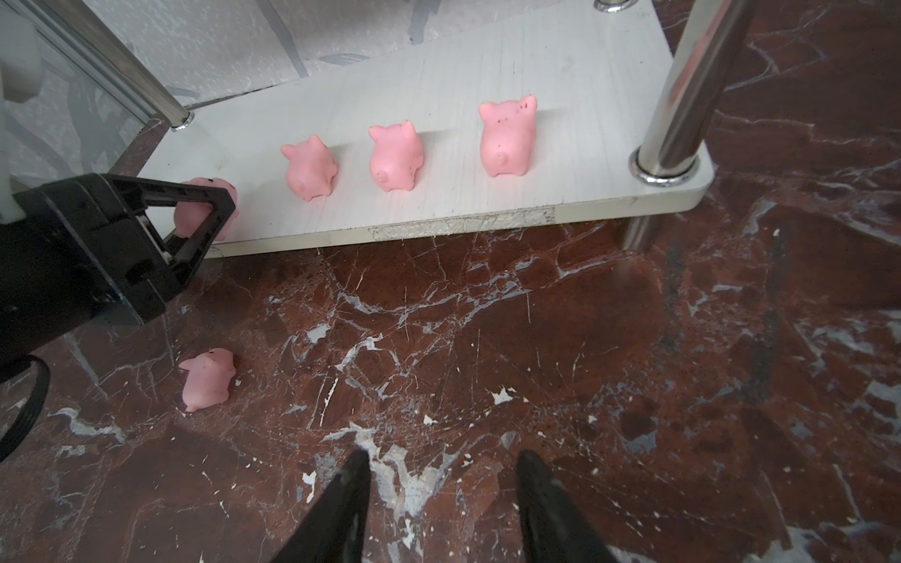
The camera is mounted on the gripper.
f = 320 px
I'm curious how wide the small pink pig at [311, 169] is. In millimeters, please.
About 35 millimeters across.
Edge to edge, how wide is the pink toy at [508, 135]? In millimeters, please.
Around 30 millimeters across.
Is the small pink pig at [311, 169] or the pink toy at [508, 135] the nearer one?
Looks like the pink toy.
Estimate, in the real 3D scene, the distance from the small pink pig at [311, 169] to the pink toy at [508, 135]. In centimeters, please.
Roughly 13.3 centimeters in a straight line.
